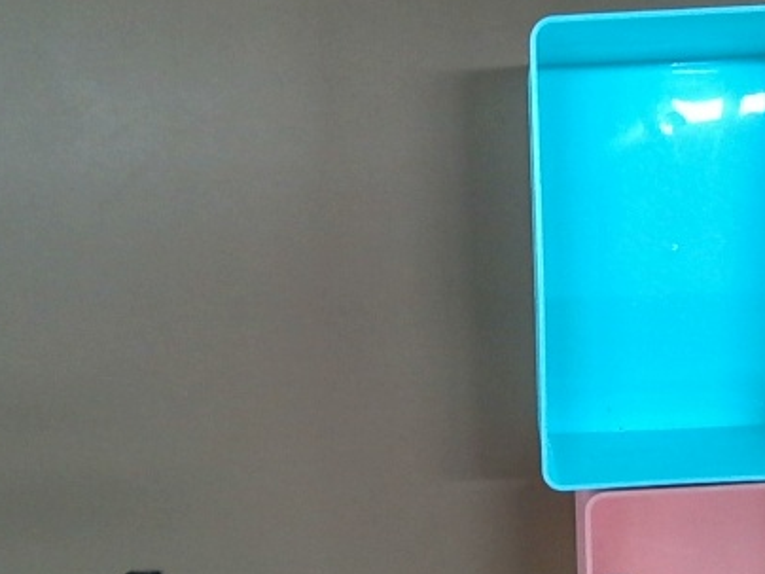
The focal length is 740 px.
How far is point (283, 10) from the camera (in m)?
0.567
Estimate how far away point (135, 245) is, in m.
0.595
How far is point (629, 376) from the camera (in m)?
0.606
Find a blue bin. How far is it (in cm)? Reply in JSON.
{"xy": [714, 144], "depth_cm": 57.8}
